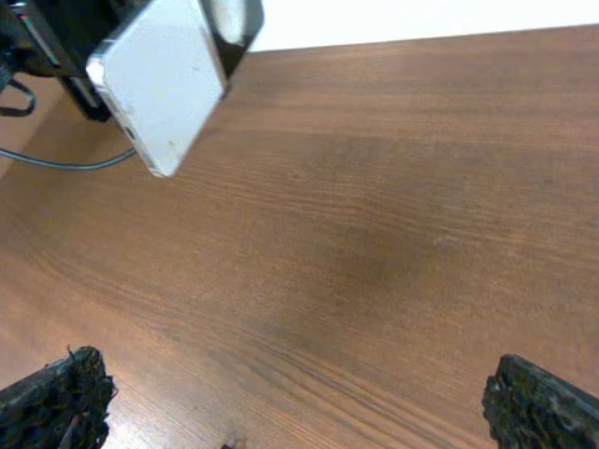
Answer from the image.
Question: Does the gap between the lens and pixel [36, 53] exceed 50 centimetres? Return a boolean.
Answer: False

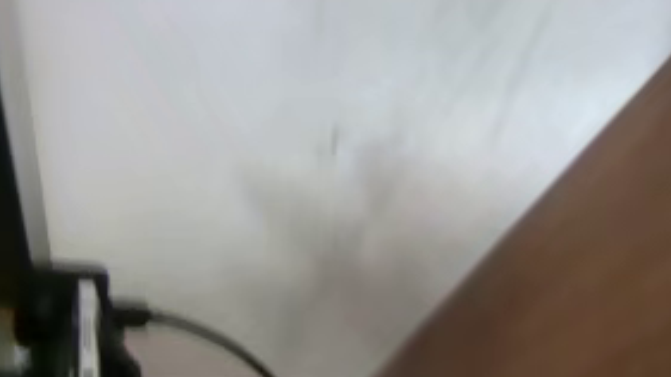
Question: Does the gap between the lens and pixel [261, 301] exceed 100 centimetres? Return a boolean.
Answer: False

